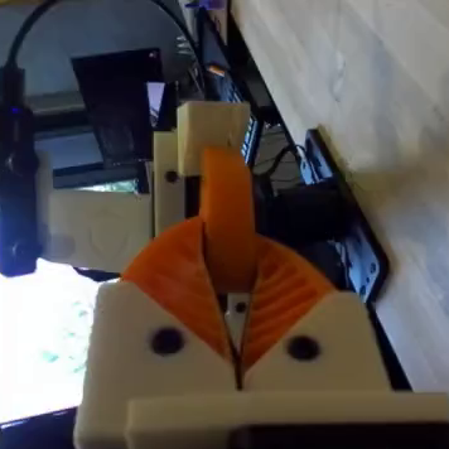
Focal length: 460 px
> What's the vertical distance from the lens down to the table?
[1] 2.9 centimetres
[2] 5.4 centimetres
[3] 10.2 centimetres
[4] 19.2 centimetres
4
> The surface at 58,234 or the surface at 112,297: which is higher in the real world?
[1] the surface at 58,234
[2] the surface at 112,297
1
